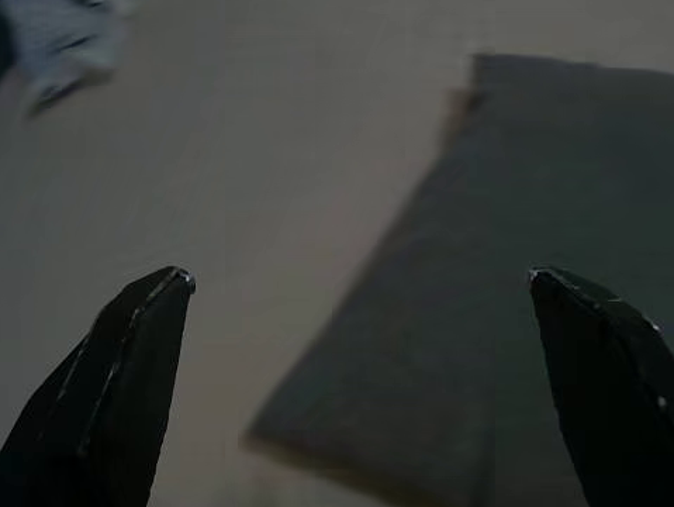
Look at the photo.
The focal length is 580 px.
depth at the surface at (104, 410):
71 mm.
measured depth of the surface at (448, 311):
339 mm.
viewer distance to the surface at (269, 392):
433 mm.
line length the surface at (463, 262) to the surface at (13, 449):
309 mm.
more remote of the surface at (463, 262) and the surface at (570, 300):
The surface at (463, 262).
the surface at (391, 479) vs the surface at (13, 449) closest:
The surface at (13, 449).
